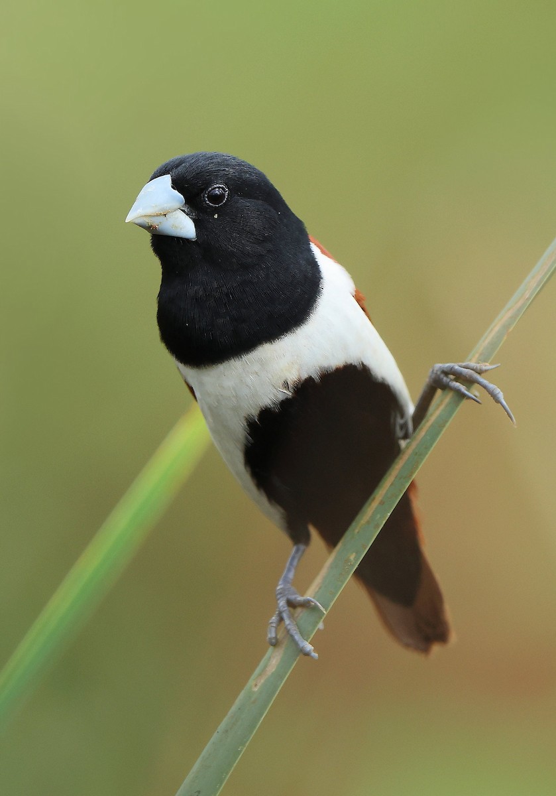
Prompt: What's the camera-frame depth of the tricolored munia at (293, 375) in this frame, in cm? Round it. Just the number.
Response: 20

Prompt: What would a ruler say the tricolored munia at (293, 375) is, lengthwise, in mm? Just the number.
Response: 103

